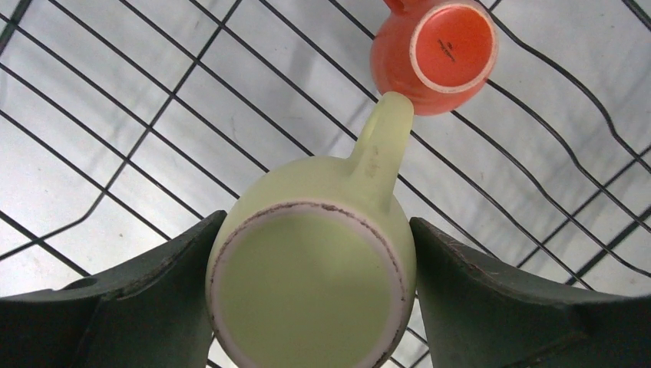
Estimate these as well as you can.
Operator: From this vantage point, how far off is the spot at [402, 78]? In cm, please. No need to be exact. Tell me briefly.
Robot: The spot at [402, 78] has a depth from the camera of 15 cm.
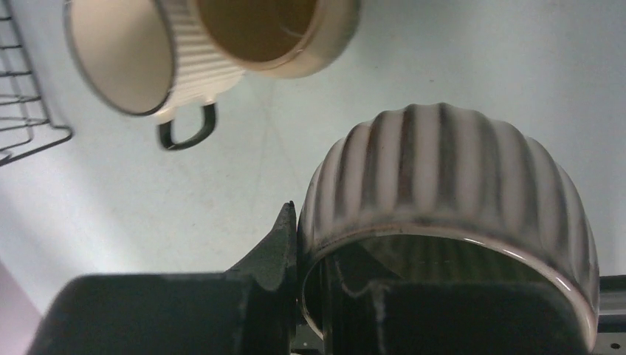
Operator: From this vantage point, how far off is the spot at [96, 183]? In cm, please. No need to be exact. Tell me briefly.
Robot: The spot at [96, 183] has a depth from the camera of 42 cm.
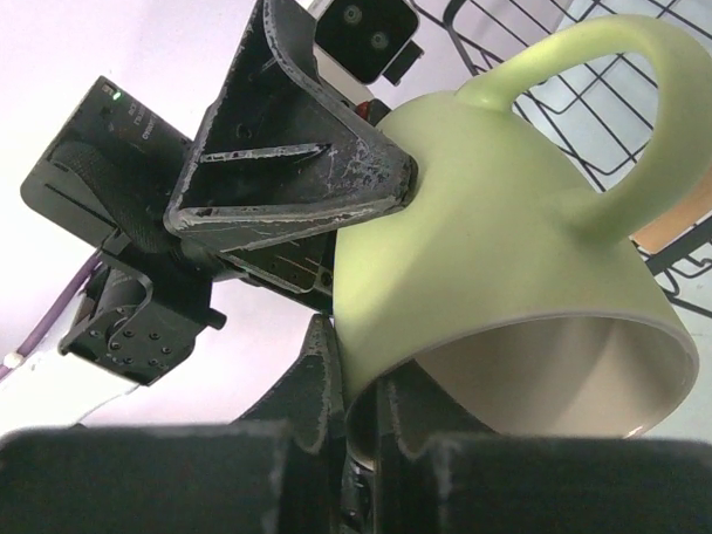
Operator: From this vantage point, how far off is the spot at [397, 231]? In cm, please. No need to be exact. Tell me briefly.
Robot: The spot at [397, 231] has a depth from the camera of 12 cm.
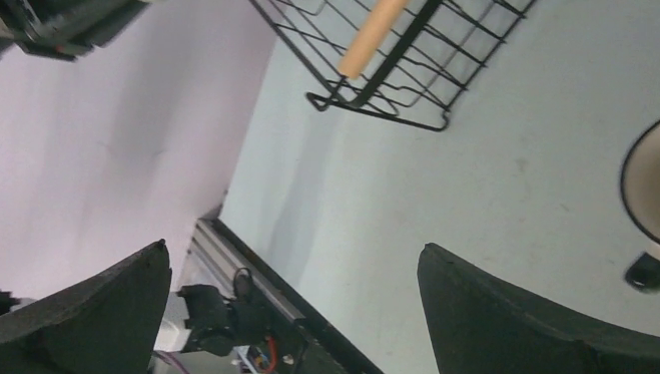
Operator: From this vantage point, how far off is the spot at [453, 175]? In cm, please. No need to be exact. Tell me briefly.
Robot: The spot at [453, 175] has a depth from the camera of 47 cm.
